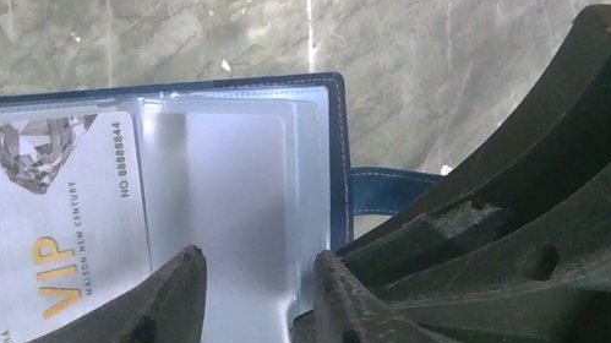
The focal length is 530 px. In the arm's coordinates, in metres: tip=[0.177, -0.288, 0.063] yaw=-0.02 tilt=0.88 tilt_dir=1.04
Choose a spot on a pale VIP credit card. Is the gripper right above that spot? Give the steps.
Pale VIP credit card: at (38, 174)
Going straight down, the gripper lands at: (219, 237)
Offset right in the picture ≈ -0.051 m
Offset up in the picture ≈ 0.022 m
Picture right, in the arm's axes = (cos(yaw), sin(yaw)) = (cos(-0.02), sin(-0.02)) = (1.000, -0.020)
Picture up, in the arm's axes = (-sin(yaw), cos(yaw)) = (0.020, 1.000)
Move = offset right × picture right + offset up × picture up = -0.051 × (1.000, -0.020) + 0.022 × (0.020, 1.000) = (-0.051, 0.023) m
New position = tip + move = (0.177, -0.288) + (-0.051, 0.023) = (0.126, -0.265) m
Distance to move = √((-0.051)² + 0.023²) = 0.056 m
Lined up (within 0.02 m)? 0.056 ≥ 0.02, so no
